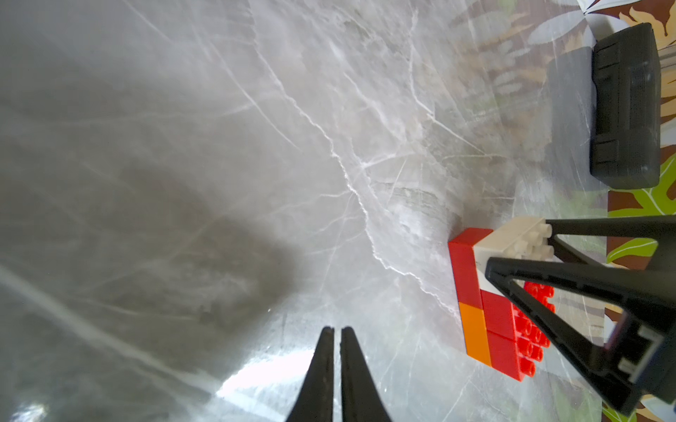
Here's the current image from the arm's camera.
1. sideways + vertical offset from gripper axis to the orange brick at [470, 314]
The in-plane displacement from the gripper axis to the orange brick at [470, 314] amounts to 106 millimeters right and 66 millimeters down.
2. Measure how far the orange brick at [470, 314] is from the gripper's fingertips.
The gap between the jaw tips and the orange brick at [470, 314] is about 142 millimeters.
